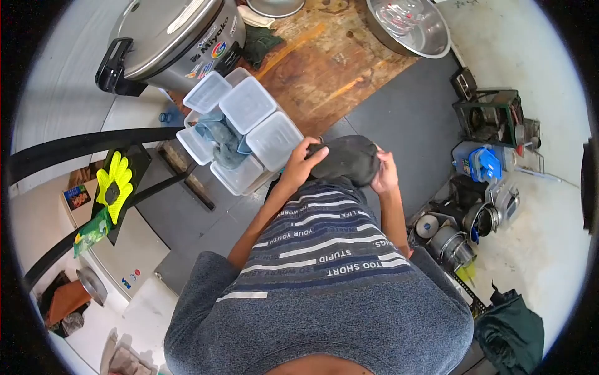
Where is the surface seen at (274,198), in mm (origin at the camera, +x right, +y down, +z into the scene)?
(-60, 27, 401)

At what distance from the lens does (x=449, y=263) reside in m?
1.050

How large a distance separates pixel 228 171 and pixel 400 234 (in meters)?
0.538

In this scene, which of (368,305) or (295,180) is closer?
(368,305)

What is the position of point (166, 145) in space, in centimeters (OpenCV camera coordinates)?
(-116.9, -34.7, 129.8)

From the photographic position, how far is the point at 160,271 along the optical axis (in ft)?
5.167

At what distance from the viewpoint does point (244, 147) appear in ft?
2.015

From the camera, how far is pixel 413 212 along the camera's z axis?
1631 millimetres

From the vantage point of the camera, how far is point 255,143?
561 millimetres

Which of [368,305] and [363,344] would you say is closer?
[363,344]

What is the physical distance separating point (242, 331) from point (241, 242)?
0.836 feet

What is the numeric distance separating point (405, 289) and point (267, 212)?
1.004 feet

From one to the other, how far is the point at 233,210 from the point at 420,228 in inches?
66.30

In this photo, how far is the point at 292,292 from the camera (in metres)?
0.212

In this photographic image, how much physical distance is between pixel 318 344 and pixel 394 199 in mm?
370

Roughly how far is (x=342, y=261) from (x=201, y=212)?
1522 millimetres

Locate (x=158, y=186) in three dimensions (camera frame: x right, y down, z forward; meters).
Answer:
(-1.033, 0.001, 1.083)

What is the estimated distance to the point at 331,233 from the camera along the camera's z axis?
0.301 meters

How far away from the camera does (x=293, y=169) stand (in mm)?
407

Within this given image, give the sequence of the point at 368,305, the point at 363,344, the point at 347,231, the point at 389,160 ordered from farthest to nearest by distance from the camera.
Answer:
the point at 389,160 > the point at 347,231 > the point at 368,305 > the point at 363,344

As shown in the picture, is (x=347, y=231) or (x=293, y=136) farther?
(x=293, y=136)

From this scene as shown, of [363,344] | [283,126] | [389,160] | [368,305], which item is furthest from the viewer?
[283,126]

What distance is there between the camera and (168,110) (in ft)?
2.749
